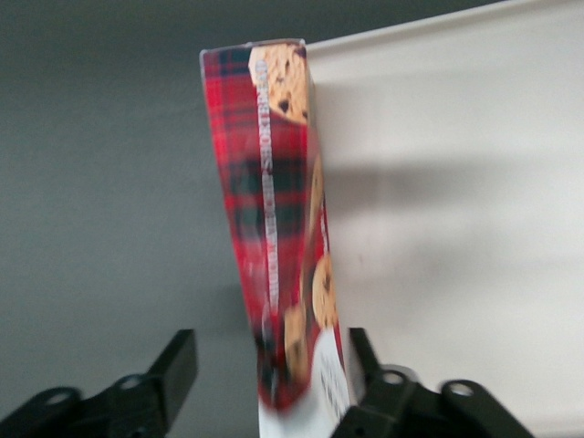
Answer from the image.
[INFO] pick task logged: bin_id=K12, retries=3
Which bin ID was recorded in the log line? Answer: K12
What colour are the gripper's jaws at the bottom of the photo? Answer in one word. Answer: Black
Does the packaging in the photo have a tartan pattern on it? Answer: Yes, the packaging has a tartan pattern.
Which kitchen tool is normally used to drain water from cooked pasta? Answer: A colander
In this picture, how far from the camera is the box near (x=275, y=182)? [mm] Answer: 126
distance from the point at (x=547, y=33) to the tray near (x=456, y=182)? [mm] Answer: 89
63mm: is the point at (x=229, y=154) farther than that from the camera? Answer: Yes
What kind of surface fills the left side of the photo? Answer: A plain grey surface
